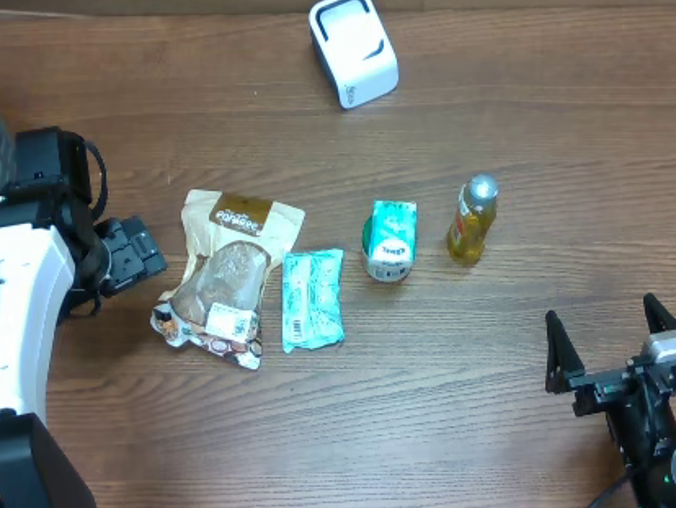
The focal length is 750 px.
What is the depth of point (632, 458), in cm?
68.8
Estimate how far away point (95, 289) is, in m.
0.735
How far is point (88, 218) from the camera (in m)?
0.623
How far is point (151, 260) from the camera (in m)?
0.777
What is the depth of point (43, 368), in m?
0.503
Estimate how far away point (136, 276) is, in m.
0.757
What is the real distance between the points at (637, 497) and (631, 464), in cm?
2.9
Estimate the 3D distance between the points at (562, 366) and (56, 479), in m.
0.451
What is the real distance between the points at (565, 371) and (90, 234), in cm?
43.9
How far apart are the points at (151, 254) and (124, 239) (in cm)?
3.3
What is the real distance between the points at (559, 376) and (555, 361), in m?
0.052
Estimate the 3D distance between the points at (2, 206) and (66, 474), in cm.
22.7
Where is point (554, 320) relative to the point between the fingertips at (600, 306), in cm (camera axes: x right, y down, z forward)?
-5.0, 1.4, -1.4
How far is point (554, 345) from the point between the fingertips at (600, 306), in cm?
6.2
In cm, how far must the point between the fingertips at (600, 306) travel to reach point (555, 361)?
7.2
